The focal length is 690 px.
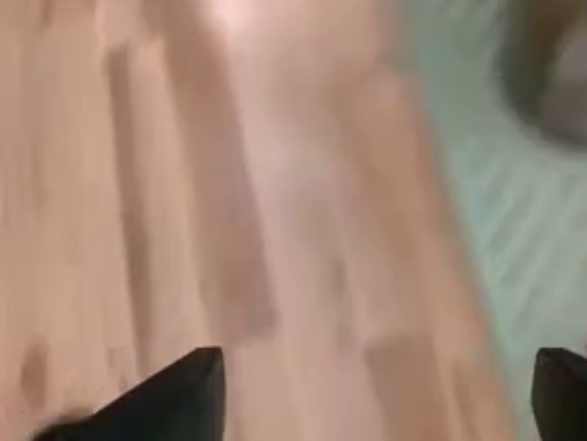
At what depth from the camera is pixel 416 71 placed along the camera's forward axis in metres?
0.295

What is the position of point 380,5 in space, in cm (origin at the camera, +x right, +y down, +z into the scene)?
(6.1, -14.8, 47.9)

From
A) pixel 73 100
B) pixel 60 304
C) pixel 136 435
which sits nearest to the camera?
pixel 136 435

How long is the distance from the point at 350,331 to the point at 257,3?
0.249 m

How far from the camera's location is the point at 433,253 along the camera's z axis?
40.4 centimetres

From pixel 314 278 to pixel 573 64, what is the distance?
0.718ft

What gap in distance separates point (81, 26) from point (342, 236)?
10.15 inches

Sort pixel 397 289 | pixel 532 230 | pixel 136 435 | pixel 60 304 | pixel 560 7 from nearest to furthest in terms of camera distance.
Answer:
1. pixel 136 435
2. pixel 560 7
3. pixel 532 230
4. pixel 397 289
5. pixel 60 304

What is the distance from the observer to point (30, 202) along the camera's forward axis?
1.528ft

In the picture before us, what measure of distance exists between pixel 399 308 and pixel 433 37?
0.529 ft

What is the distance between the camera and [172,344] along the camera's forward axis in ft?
1.346

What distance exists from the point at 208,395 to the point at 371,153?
0.357 meters

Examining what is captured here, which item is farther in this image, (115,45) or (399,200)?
(115,45)

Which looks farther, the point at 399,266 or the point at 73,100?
the point at 73,100

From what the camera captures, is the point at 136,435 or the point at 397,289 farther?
the point at 397,289

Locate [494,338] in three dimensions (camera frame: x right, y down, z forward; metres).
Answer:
(0.074, 0.043, 0.247)

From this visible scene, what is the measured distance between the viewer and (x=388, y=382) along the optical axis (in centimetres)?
37.9

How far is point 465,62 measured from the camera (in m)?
0.292

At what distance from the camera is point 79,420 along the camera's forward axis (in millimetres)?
402

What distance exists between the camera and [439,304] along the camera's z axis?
39.1 centimetres

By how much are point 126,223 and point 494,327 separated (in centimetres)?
27.2

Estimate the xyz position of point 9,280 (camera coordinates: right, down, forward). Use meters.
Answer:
(-0.181, 0.039, 0.445)

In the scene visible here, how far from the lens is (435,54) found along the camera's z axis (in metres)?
0.297
